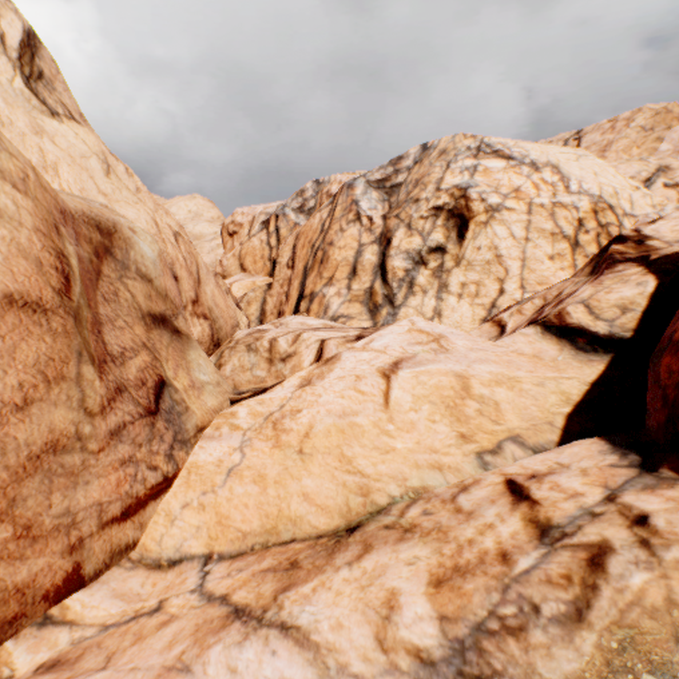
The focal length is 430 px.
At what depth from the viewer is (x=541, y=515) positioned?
193 inches

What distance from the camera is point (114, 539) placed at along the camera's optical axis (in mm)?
6492

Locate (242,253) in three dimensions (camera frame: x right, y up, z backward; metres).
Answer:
(-9.57, 8.42, -41.43)

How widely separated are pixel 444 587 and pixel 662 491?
2471mm

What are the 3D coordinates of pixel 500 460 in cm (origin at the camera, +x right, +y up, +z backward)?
(262, -199, -717)

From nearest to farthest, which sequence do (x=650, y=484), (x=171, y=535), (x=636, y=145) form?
1. (x=650, y=484)
2. (x=171, y=535)
3. (x=636, y=145)

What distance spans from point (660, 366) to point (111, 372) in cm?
761

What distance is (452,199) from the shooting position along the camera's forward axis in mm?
20681

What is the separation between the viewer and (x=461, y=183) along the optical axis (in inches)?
815

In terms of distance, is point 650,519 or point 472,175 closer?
point 650,519

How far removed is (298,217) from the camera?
126 ft

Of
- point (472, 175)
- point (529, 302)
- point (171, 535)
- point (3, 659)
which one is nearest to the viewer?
point (3, 659)

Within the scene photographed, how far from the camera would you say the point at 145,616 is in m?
5.54

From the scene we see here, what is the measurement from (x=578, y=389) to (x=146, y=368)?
7.76 meters

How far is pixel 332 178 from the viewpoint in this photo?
3916cm

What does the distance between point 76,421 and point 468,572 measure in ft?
17.2

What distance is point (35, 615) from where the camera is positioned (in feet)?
18.5

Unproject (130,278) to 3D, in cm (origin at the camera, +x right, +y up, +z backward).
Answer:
(-427, 124, -847)

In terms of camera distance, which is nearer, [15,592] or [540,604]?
[540,604]

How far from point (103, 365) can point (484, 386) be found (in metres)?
6.51

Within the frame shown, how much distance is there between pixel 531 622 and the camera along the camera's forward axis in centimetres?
388

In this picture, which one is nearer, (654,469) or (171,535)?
(654,469)

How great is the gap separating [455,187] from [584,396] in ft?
50.2
